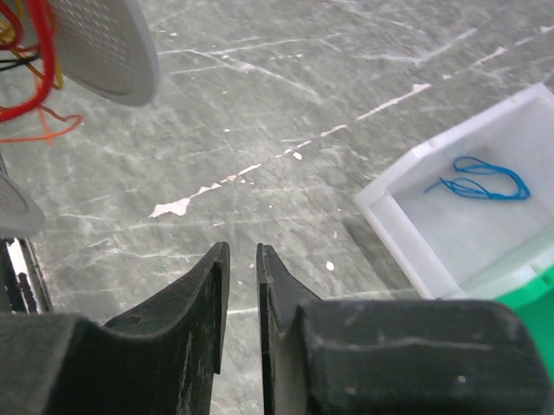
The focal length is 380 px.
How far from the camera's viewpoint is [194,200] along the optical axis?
1.136 feet

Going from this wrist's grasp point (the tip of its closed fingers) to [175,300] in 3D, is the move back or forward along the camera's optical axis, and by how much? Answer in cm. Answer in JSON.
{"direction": "back", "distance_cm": 5.9}

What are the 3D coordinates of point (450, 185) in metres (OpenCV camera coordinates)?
(0.167, -0.021, 0.370)

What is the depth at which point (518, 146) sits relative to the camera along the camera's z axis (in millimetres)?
363

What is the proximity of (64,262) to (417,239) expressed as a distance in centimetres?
29.6

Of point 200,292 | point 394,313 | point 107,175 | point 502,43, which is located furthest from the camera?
point 502,43

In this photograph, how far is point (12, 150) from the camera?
0.350 metres

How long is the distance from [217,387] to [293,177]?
0.637 feet

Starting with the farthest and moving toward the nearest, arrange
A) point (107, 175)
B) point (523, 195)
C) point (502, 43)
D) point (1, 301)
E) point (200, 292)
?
point (502, 43) → point (523, 195) → point (107, 175) → point (1, 301) → point (200, 292)

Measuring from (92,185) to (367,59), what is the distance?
32.3 cm

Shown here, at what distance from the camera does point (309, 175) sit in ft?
1.199

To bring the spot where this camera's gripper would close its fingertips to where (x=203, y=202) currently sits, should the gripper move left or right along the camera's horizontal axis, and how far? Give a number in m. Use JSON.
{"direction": "left", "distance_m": 0.055}

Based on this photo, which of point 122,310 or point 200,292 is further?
point 122,310

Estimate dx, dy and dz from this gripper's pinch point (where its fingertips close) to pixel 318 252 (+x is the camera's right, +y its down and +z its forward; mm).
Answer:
(50, 22, 189)

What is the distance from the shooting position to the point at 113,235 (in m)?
0.327

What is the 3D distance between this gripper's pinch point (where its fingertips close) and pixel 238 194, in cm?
20.7

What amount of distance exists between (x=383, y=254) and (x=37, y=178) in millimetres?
329

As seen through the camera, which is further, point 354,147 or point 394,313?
point 354,147

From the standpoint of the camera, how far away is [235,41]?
42.2 centimetres

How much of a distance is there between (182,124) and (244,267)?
0.160 meters

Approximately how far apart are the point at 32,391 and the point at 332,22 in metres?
0.484

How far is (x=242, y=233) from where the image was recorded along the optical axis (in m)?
0.338

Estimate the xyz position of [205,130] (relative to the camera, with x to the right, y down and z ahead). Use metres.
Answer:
(-0.072, -0.077, 0.375)

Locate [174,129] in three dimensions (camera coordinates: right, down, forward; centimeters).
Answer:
(-10.4, -7.9, 37.3)

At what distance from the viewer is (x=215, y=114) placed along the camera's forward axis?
38.3 centimetres

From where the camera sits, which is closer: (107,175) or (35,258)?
(35,258)

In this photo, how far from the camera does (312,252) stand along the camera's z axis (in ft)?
1.105
